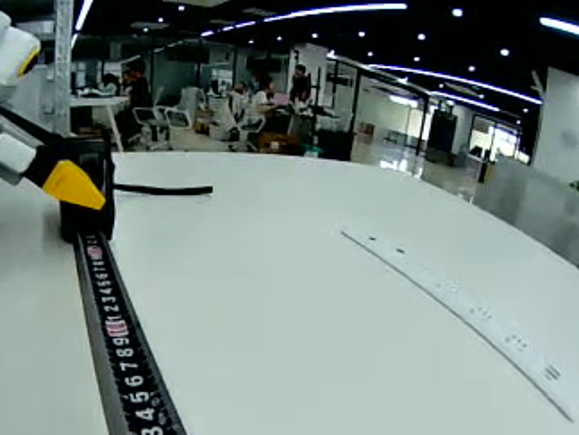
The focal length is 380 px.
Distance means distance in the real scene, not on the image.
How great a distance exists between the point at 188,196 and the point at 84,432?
34.7 cm

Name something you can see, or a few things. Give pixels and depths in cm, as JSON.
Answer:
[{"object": "white power strip", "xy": [472, 312], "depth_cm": 30.8}]

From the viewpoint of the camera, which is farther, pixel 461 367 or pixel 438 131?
pixel 438 131

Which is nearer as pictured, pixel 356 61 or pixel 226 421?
pixel 226 421

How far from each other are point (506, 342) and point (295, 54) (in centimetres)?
642.0

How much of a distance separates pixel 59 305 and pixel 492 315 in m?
0.36

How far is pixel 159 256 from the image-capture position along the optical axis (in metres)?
0.28

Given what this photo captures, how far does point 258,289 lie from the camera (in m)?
0.26

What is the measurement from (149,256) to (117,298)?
84 millimetres

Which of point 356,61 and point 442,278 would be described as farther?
point 356,61

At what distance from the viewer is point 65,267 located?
239 millimetres

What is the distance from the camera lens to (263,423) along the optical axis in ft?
0.49

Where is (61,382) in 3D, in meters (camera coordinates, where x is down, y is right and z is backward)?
(0.074, -0.104, -0.140)

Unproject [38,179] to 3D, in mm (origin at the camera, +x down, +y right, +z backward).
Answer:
(-37, -179, -233)

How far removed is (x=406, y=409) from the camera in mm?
178

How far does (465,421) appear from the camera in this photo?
0.18 m

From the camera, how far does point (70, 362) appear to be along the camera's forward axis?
15.4cm

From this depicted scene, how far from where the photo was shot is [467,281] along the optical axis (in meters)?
0.38
